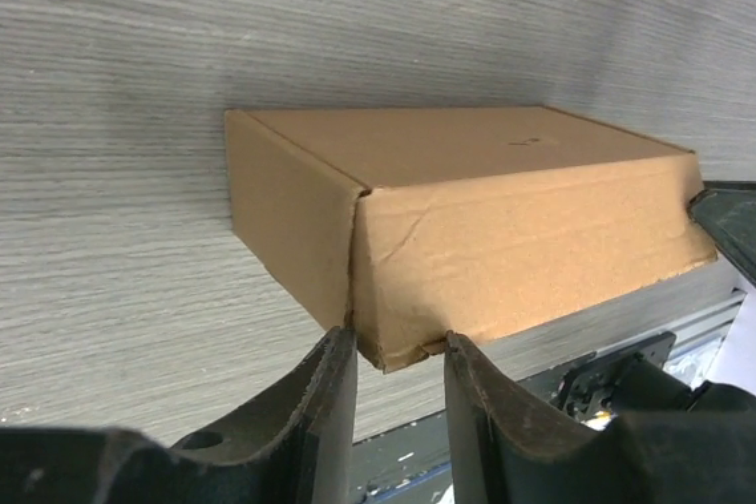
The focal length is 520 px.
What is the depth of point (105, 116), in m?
0.17
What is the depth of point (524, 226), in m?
0.16
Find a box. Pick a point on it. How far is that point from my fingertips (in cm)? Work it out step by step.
Where the fingertips would meet: at (398, 339), depth ≈ 14.9 cm
Box: at (413, 225), depth ≈ 14.0 cm
Forward = object depth − fingertip depth = 14.0 − 14.9 = -0.9 cm
Right of the fingertips ≈ 0.4 cm
Down from the fingertips ≈ -3.2 cm
Distance = √(forward² + right² + down²) = √((-0.9)² + 0.4² + (-3.2)²) = 3.3 cm
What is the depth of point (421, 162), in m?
0.16
